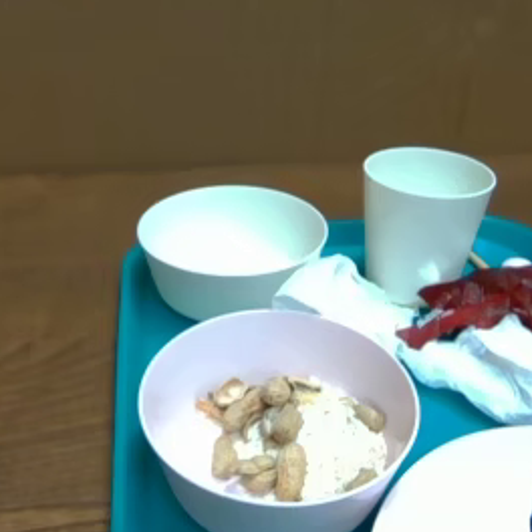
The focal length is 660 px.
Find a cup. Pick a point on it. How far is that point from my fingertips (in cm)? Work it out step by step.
Where the fingertips would meet: pixel (218, 477), depth ≈ 9.5 cm
Cup: pixel (418, 210), depth ≈ 37.5 cm
Forward = object depth − fingertip depth = 37.5 − 9.5 = 28.0 cm
Right of the fingertips ≈ 11.1 cm
Down from the fingertips ≈ -5.4 cm
Straight-line distance = √(forward² + right² + down²) = √(28.0² + 11.1² + (-5.4)²) = 30.6 cm
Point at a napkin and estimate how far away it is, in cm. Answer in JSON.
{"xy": [516, 377], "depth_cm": 32.4}
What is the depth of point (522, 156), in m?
0.660
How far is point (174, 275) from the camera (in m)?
0.379
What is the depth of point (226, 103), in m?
0.604
